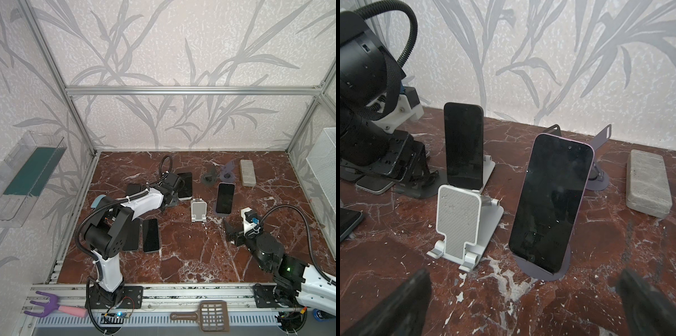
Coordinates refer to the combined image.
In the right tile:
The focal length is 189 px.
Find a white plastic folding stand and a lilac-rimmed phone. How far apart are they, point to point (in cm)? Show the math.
White plastic folding stand: at (492, 216), depth ≈ 32.3 cm
Lilac-rimmed phone: at (551, 203), depth ≈ 22.0 cm
Difference in the image plane ≈ 9.3 cm
Depth difference = 32.3 − 22.0 = 10.3 cm
Total distance = √(difference in the image plane² + depth difference²) = √(9.3² + 10.3²) = 13.9 cm
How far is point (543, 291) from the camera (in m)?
0.246
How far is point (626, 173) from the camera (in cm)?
43.4
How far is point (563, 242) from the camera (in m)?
0.216
